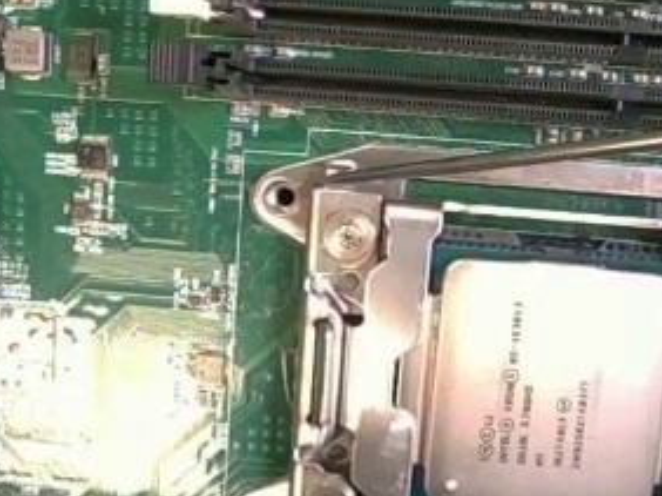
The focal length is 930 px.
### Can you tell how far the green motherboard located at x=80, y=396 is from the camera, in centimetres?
Approximately 16.3 cm.

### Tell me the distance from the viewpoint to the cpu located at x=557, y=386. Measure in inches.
Approximately 5.8 in.

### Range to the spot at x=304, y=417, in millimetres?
Approximately 155 mm.

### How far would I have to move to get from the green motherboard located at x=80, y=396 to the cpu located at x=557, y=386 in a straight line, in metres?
Approximately 0.083 m.

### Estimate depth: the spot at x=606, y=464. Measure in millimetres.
Approximately 149 mm.

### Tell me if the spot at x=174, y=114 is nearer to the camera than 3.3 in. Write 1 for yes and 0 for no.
0

